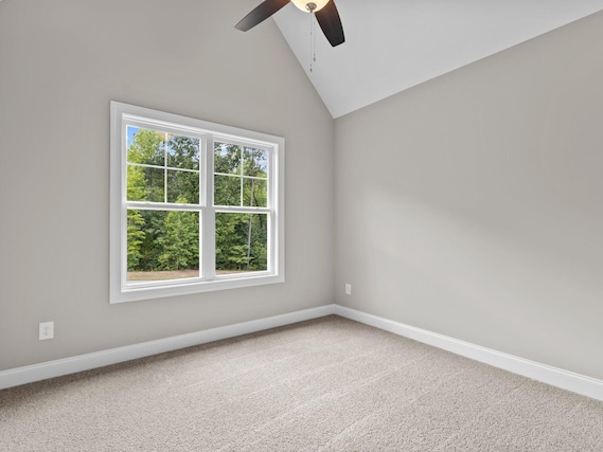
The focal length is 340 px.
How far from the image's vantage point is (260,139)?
12.1 ft

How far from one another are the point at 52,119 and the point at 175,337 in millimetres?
2046

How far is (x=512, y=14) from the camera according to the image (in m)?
2.56

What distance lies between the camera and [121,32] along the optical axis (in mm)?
2810

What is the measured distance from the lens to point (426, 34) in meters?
3.00

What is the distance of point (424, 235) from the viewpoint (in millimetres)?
3368

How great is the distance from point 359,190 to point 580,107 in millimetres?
2115

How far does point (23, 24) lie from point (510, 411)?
13.8 feet

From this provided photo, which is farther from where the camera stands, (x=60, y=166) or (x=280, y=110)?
(x=280, y=110)

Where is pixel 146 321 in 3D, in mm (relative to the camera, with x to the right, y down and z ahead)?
(-1365, 840, 2965)

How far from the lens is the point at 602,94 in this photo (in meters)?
2.28

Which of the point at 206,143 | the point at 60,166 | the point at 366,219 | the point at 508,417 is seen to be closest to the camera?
the point at 508,417

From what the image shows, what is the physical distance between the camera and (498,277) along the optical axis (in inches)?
111

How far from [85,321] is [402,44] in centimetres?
365

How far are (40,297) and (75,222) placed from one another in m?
0.60

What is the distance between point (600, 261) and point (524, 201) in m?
0.62

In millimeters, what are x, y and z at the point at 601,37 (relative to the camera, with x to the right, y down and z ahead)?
(1992, -1254, 2281)

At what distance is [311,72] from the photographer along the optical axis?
4.03 metres

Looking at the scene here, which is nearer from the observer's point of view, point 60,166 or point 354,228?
point 60,166

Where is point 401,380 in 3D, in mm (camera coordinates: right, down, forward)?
(744, 1158, 2546)

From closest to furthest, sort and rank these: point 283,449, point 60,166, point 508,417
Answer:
1. point 283,449
2. point 508,417
3. point 60,166

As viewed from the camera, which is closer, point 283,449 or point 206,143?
point 283,449

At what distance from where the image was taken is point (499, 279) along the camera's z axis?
2.81m
